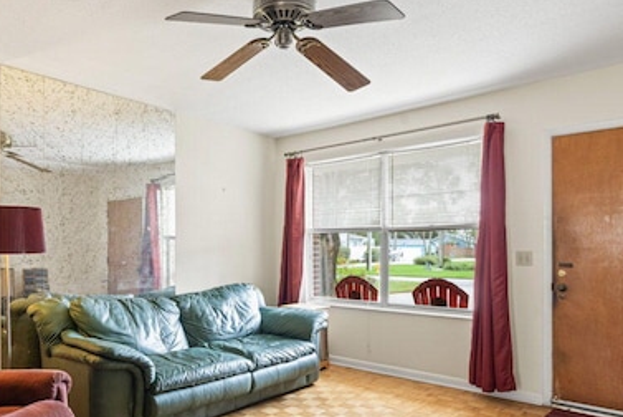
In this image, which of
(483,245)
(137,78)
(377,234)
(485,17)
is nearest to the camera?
(485,17)

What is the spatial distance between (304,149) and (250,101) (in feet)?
4.22

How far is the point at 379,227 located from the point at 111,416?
307cm

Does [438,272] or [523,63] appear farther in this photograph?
[438,272]

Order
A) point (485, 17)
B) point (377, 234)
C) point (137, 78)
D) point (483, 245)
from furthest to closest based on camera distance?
point (377, 234) → point (483, 245) → point (137, 78) → point (485, 17)

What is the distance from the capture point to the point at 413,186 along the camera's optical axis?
179 inches

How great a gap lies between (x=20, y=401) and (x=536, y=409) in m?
3.56

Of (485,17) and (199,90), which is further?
(199,90)

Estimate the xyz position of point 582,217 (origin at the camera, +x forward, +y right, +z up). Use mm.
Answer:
(3770, 1961, -85)

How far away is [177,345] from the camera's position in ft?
11.2

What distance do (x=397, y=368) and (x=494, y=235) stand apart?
153 centimetres

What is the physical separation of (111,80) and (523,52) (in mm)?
2892

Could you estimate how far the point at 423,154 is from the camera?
14.8ft

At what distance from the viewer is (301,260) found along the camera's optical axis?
510 centimetres

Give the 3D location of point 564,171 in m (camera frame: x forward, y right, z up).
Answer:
(3.86, 1.87, 0.26)

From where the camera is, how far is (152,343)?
10.5 ft

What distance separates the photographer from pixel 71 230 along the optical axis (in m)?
3.23

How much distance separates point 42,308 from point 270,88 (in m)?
2.38

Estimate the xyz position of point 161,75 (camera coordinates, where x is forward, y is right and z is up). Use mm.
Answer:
(3350, -1134, 988)

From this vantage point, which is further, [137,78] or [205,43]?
[137,78]

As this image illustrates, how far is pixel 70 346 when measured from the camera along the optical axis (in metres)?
2.69

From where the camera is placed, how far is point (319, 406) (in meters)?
3.54

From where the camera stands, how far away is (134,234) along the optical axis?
12.2 feet
